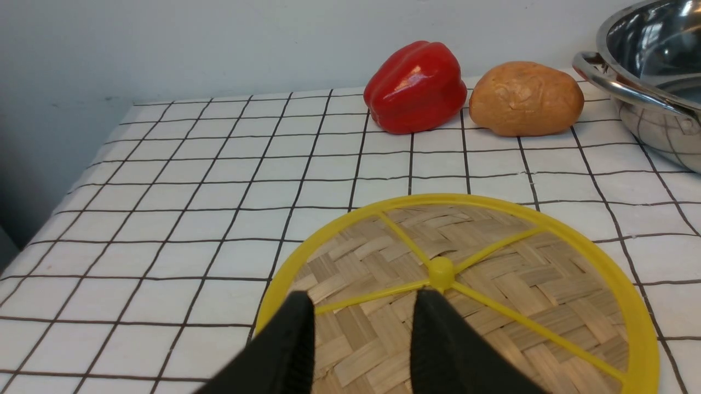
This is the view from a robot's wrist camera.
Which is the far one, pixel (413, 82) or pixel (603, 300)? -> pixel (413, 82)
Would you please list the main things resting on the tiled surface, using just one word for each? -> pepper, potato, lid, pot
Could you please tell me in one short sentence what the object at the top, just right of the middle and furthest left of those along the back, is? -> It looks like a red bell pepper.
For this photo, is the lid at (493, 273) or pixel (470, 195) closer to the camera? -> the lid at (493, 273)
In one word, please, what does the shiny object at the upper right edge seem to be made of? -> Metal
